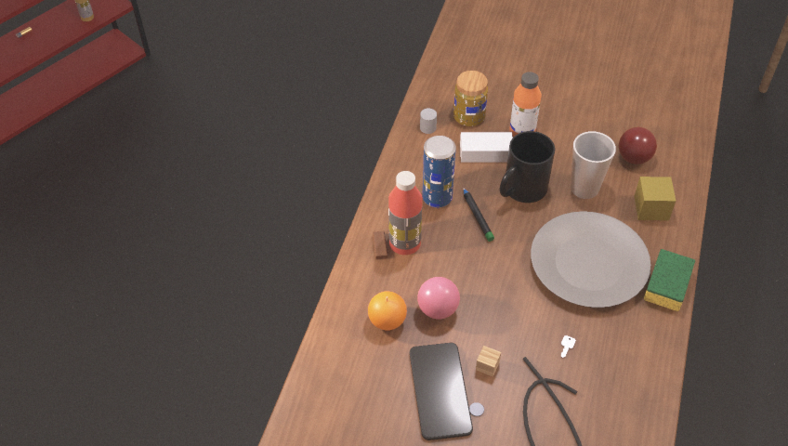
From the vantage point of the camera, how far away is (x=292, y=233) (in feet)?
9.289

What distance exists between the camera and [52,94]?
10.418 ft

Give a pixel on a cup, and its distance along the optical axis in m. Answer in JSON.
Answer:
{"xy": [587, 170], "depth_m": 1.628}

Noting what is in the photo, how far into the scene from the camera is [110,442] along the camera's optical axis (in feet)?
7.946

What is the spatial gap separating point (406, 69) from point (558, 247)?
5.743 feet

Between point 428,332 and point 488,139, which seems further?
point 488,139

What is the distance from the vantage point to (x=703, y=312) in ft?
8.712

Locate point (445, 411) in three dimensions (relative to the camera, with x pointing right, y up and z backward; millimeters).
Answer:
(76, -279, -1433)

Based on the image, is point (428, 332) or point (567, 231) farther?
point (567, 231)

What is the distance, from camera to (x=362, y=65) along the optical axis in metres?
3.278

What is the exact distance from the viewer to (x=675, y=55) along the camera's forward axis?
192.6 centimetres

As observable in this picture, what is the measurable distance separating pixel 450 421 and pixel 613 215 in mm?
495

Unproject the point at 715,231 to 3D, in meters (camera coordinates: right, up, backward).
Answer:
(0.943, -0.026, -2.830)

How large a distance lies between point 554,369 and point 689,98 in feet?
2.208

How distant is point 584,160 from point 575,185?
0.260 ft

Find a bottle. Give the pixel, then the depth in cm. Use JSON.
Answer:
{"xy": [405, 215], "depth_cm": 153.8}

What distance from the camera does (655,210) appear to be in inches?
64.74

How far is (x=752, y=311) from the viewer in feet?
8.716

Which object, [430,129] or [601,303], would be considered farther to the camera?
[430,129]
